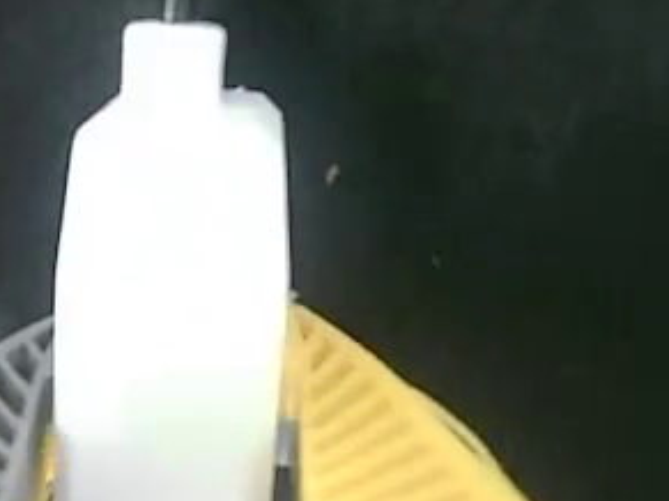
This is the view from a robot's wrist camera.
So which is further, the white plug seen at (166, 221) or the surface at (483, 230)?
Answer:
the surface at (483, 230)
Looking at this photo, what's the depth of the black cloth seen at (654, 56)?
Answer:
about 11.5 centimeters
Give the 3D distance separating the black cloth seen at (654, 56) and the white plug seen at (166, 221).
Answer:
about 5.5 centimeters
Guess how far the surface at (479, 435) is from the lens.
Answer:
about 12.9 centimeters
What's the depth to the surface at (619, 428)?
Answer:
about 13.0 centimeters
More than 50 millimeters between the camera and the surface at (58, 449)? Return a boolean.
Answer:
true
